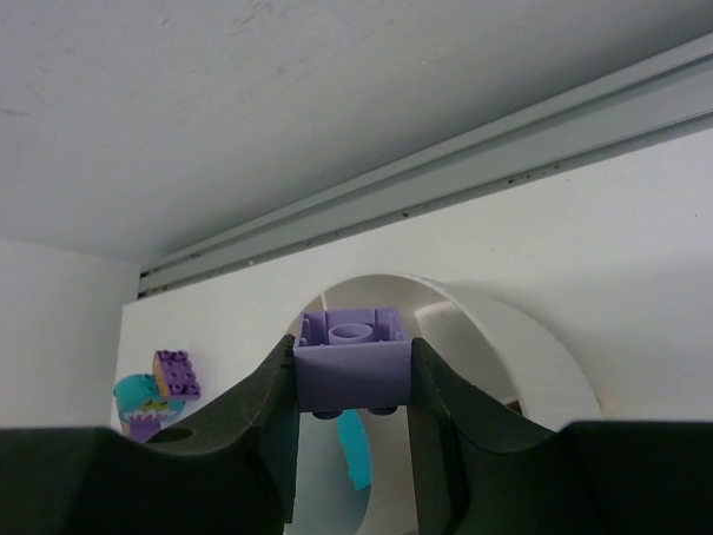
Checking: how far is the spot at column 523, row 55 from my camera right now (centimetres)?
26.8
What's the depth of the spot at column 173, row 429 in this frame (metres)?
0.078
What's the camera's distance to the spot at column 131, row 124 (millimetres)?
356
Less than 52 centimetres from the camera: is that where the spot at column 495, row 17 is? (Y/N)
Y
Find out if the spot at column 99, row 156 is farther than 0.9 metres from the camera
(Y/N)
N
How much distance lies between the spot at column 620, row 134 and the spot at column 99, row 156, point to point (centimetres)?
40.0
